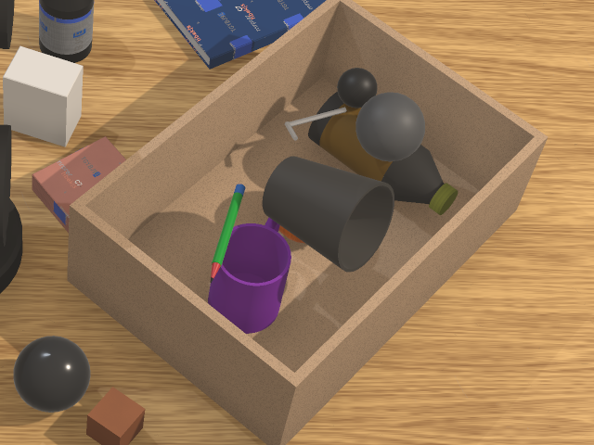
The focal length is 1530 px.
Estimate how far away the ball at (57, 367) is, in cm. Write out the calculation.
True size ≈ 6.5 cm
Edge pixels: (24, 401), (79, 346)
Size in pixels = √((79 - 24)² + (401 - 346)²) = 78 px
Distance from the camera = focal length × true size / size in pixels = 1530 × 6.5 / 78 = 127.5 cm
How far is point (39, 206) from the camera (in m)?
1.481
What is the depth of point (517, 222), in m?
1.551
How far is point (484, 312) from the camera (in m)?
1.481
